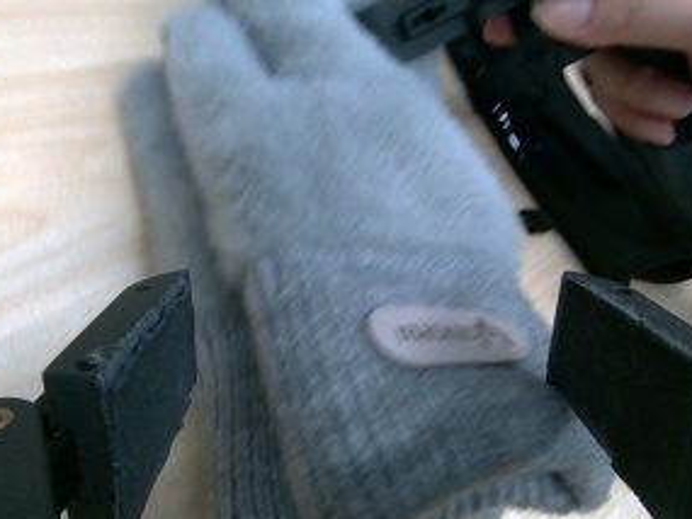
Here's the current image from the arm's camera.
Relative to the camera, is point <302, 93> nearer than point <329, 425>? (yes/no)

no

How far off is point <59, 340> from whoever took this picture?

about 14 cm

Tell me how far into the scene point <617, 107> sits, measured from the camera.

about 23 cm

Tell me the distance from the viewpoint to point <399, 69>.

about 19 cm

From the camera's point of view, is point <460, 442> more than 20 cm away? (yes/no)

no

Depth of point <528, 83> from the viewer?

about 30 cm

